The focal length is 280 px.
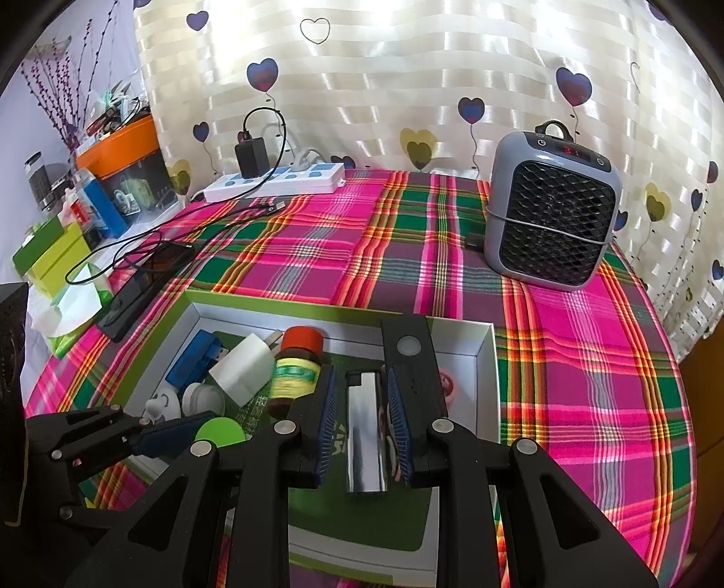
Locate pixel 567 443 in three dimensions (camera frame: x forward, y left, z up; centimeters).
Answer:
(12.3, -13.2, -8.9)

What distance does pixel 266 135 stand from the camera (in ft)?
1.426

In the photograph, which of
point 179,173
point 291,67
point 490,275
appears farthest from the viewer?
point 179,173

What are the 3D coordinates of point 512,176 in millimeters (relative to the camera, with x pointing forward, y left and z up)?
(169, -113, 94)

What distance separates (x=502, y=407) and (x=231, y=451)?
0.505 ft

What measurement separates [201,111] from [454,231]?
533mm

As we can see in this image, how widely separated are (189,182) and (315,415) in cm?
56.5

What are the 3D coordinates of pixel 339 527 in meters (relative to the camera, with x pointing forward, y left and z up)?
(0.111, 0.011, -0.117)

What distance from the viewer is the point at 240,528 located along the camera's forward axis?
0.134ft

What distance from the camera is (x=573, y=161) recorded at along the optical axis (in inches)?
5.42

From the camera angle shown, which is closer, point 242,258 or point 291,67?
point 242,258

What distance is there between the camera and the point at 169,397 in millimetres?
146

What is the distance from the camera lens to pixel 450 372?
0.564ft

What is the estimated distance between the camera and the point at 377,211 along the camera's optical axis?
333 mm

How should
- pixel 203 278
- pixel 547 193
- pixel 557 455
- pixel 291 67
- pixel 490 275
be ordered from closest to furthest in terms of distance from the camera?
pixel 557 455
pixel 547 193
pixel 490 275
pixel 203 278
pixel 291 67

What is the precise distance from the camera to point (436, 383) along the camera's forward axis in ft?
0.417

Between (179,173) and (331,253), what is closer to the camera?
(331,253)

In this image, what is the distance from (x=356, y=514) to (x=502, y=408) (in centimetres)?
10.8

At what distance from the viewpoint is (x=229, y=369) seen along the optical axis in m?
0.149

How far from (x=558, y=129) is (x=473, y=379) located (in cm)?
24.1

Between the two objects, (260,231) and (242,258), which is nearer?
(242,258)

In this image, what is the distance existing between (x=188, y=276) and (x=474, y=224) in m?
0.337

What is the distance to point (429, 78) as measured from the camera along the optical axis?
30.1 centimetres
